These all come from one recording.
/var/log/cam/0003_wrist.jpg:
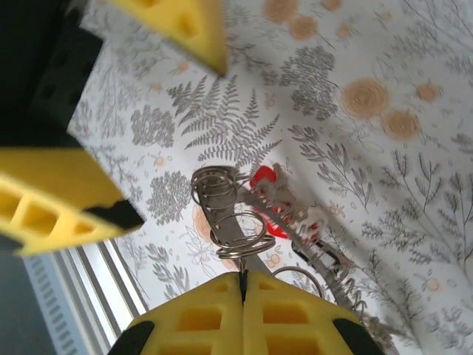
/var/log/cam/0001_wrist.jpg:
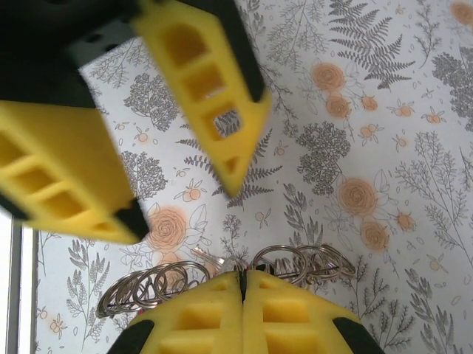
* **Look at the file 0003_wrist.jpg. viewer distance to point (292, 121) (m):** 0.30
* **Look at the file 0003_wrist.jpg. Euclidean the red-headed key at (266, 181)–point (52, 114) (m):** 0.20
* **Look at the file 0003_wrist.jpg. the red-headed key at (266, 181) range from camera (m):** 0.29
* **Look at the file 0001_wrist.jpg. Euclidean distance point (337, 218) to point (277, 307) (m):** 0.23
